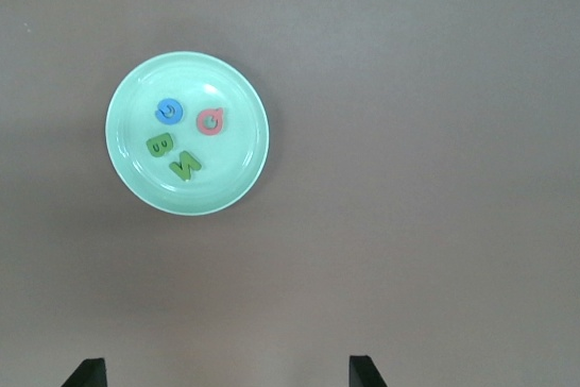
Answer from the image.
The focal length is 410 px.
required lateral move for the green plate at pixel (187,128) ... left
Vertical TCP aim correction toward the green plate at pixel (187,128) (wrist cam) ... up
the green plate at pixel (187,128) along-axis offset from the gripper tips ... 37 cm
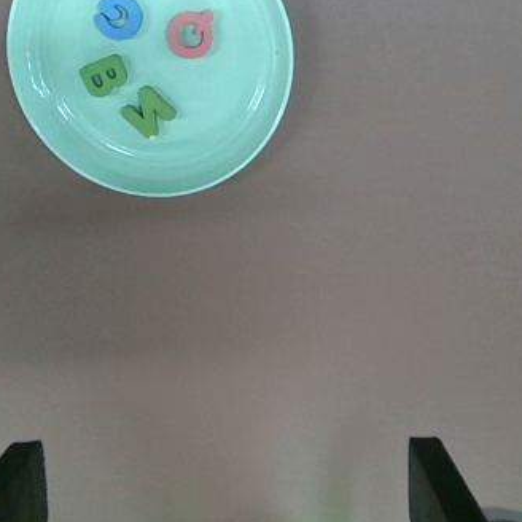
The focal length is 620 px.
required lateral move for the green plate at pixel (177,128) ... left
Vertical TCP aim correction toward the green plate at pixel (177,128) (wrist cam) ... up
the green plate at pixel (177,128) along-axis offset from the gripper tips ... 32 cm
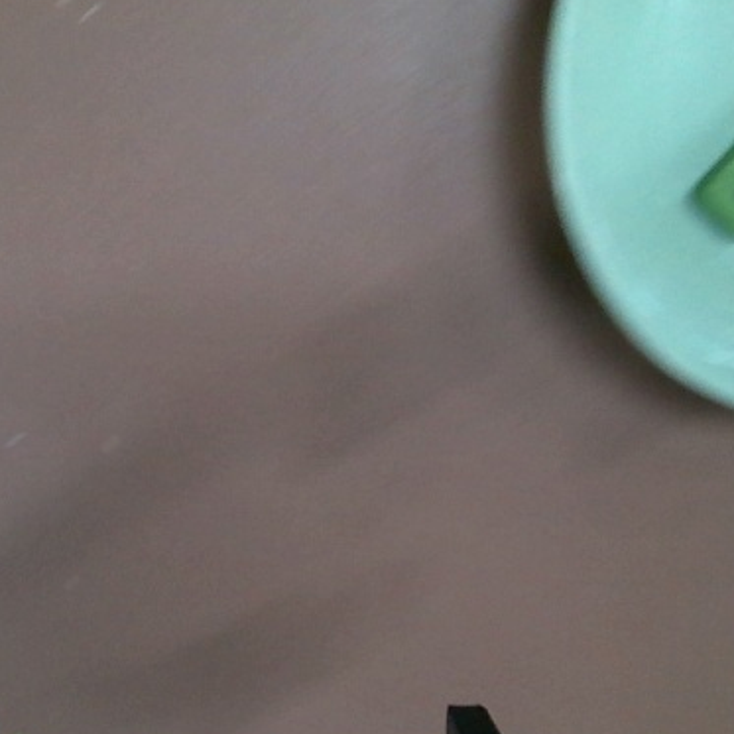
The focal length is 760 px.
required lateral move for the green plate at pixel (668,58) ... right
Vertical TCP aim correction toward the green plate at pixel (668,58) (wrist cam) ... up
the green plate at pixel (668,58) along-axis offset from the gripper tips ... 7 cm
